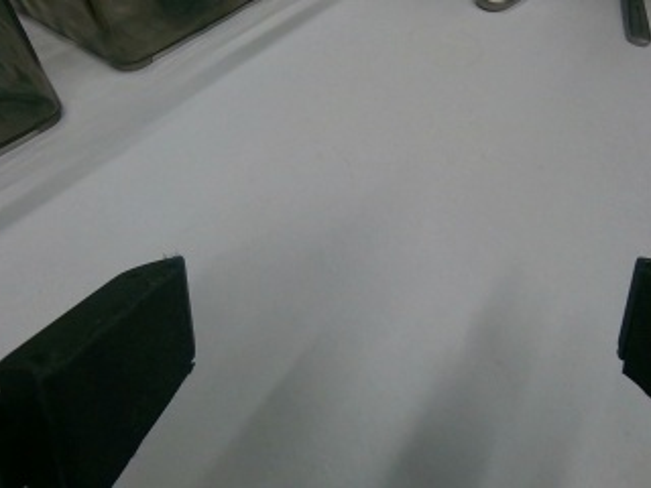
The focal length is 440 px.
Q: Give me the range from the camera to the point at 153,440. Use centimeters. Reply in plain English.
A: It's roughly 12.1 centimeters from the lens.
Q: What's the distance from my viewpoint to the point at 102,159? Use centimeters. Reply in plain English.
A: About 17.6 centimeters.
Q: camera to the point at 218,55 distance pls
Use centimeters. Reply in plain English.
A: I'd estimate 21.4 centimeters.
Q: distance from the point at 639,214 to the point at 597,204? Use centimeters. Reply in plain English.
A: About 1.8 centimeters.
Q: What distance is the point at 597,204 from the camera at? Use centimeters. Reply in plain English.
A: Roughly 17.2 centimeters from the viewpoint.
